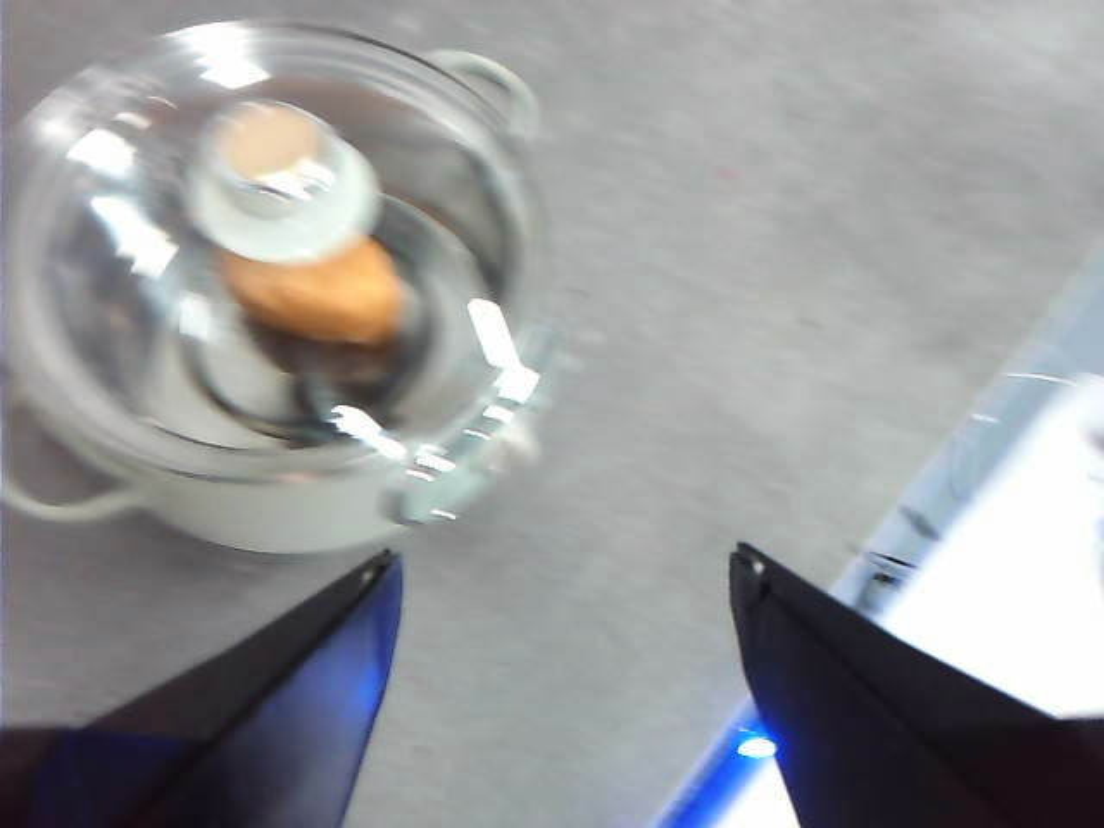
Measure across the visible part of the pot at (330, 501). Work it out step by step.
True size ~ 22.5 cm
Edges: (11, 287), (540, 287)
Apparent size = 540 - 11 = 529 px
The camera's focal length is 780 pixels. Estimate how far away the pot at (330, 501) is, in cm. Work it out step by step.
Depth = focal length * true size / apparent size = 780 * 22.5 / 529 = 33.2 cm
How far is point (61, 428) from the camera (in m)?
0.323
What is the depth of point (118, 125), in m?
0.365
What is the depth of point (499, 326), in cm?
37.3
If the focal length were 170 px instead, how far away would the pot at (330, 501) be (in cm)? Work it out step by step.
Depth = focal length * true size / apparent size = 170 * 22.5 / 529 = 7.2 cm
